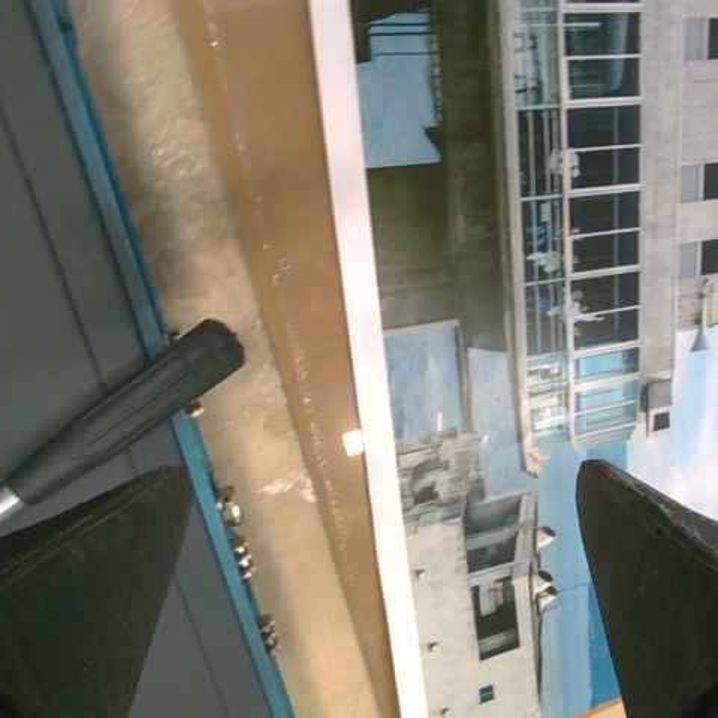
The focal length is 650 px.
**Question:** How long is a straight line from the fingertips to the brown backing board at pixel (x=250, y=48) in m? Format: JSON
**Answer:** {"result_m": 0.168}

